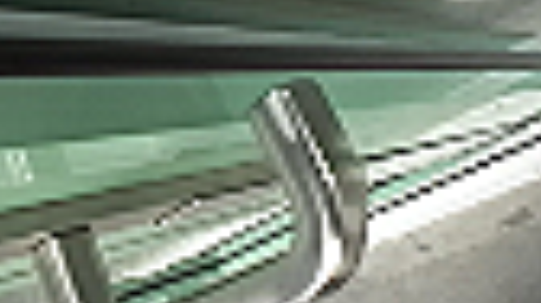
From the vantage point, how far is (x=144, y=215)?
0.25m

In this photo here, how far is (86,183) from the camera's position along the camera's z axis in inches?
7.93

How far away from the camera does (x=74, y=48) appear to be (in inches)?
6.59

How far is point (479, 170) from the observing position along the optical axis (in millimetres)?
1218

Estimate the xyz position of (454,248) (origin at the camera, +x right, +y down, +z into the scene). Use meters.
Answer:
(0.380, 0.202, 1.261)

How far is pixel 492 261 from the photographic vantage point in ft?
3.99

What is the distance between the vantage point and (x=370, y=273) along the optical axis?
1.38m

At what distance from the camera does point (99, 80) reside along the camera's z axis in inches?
6.78

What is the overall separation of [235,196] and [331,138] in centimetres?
14.8

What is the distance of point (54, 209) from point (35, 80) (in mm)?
65

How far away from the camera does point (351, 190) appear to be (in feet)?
0.48

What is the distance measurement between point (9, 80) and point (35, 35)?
0.054 feet

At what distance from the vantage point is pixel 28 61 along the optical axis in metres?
0.15

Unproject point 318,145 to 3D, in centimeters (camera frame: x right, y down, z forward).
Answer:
(1.2, -0.2, 14.7)

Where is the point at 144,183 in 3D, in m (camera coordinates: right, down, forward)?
(-0.051, 0.013, 0.234)
